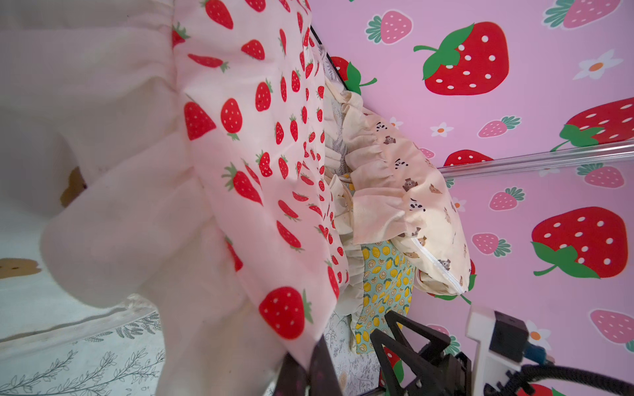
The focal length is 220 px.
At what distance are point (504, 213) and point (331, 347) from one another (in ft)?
2.130

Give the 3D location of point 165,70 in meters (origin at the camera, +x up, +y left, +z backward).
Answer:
(0.058, 0.067, -0.102)

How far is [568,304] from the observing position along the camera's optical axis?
540 mm

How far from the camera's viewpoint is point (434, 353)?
0.269m

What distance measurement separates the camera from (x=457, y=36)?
46.3cm

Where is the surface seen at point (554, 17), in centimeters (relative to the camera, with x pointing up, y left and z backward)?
(31.5, -43.8, -39.9)

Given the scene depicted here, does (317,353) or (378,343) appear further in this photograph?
(378,343)

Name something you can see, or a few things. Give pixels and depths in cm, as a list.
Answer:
- thin white zipper [438,266]: 45.8 cm

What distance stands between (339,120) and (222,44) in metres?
0.453

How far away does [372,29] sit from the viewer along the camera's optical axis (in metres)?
0.493

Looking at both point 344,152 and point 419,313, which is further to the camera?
point 419,313

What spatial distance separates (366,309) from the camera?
0.494 m

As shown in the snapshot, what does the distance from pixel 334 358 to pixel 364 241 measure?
0.898 feet

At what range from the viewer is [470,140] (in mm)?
690

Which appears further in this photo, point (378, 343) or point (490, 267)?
point (490, 267)

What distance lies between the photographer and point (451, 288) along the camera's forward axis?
1.687 feet

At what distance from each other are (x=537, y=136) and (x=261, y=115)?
0.817 metres

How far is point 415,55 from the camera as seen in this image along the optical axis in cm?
51.8
